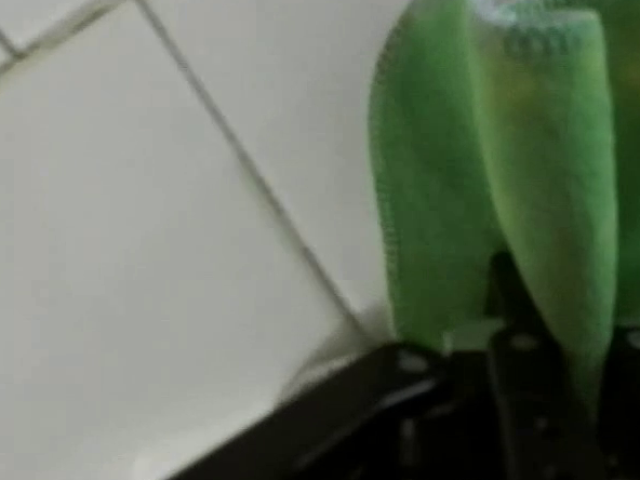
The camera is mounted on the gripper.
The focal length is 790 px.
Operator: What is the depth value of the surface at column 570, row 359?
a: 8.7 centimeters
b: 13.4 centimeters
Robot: b
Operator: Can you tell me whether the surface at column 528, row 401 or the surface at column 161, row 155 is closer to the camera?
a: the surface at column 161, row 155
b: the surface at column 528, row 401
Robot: b
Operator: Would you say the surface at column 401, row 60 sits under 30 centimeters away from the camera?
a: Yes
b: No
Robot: a
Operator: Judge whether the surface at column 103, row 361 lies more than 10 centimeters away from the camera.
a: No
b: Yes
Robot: b
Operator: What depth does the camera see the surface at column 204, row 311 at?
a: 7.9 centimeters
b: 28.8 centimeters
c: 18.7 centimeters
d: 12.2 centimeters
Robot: c
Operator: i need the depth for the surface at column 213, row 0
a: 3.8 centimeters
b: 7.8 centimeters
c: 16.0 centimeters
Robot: c
